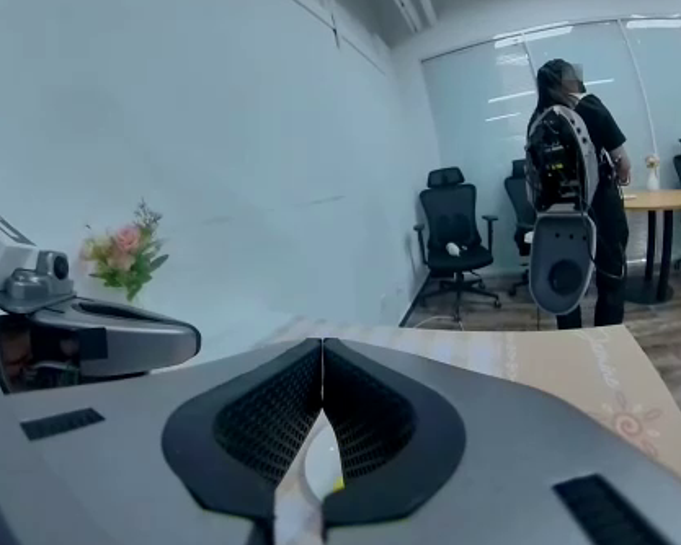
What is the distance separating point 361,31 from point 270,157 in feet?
4.900

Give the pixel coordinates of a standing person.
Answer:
(609,212)

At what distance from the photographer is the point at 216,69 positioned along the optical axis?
514mm

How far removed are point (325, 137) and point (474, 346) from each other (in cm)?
96.0

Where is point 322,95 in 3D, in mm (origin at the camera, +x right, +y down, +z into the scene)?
(-79, -803, 930)

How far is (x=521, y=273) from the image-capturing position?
1831 millimetres

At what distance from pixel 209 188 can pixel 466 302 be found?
6.044ft

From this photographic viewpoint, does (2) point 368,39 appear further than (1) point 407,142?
No

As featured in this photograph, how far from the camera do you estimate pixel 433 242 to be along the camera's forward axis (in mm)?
1887

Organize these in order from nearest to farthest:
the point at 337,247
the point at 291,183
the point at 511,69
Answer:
the point at 291,183, the point at 337,247, the point at 511,69

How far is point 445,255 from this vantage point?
1747 mm

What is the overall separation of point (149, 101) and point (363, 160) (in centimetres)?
105.6

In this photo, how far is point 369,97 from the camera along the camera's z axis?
4.331 ft

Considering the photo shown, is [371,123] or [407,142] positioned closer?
[371,123]

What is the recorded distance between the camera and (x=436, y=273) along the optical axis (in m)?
2.190

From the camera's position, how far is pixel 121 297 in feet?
1.245

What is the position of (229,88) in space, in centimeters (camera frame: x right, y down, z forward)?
(-34.2, -54.2, 56.6)

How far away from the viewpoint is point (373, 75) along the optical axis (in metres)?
1.365
